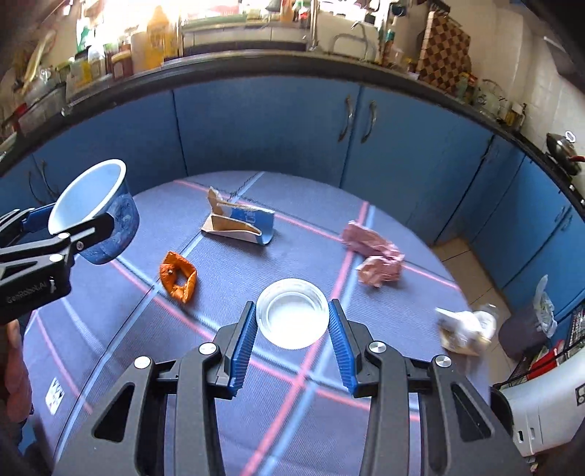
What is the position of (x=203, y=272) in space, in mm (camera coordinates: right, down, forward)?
(-89, 24, 215)

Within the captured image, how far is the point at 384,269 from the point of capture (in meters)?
0.21

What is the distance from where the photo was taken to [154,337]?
0.17 meters

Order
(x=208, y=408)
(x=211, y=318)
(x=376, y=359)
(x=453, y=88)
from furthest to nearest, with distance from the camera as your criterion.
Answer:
(x=453, y=88)
(x=211, y=318)
(x=376, y=359)
(x=208, y=408)

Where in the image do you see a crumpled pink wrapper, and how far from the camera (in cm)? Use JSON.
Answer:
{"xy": [374, 257], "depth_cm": 21.5}

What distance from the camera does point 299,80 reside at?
0.33 meters

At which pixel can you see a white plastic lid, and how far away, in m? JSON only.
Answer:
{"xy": [292, 313], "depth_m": 0.122}

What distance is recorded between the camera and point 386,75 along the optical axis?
0.35 metres

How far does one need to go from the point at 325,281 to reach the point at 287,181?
17.0 centimetres

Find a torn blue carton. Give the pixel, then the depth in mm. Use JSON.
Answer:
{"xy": [240, 224], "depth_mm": 229}

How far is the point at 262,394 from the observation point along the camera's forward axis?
0.485 feet

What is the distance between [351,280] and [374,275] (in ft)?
0.08

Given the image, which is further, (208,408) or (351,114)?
(351,114)

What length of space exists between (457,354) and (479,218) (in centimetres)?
131.7

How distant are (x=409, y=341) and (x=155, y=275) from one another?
0.27 meters

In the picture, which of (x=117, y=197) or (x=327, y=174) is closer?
(x=117, y=197)

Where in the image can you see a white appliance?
(549,398)

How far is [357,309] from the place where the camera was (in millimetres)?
201

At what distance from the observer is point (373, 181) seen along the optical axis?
59.5 centimetres

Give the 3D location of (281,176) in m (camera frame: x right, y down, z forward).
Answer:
(-0.016, -0.110, 0.329)

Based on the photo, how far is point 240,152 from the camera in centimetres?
41.8

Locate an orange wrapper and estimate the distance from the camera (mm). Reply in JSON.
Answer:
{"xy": [178, 276], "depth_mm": 206}
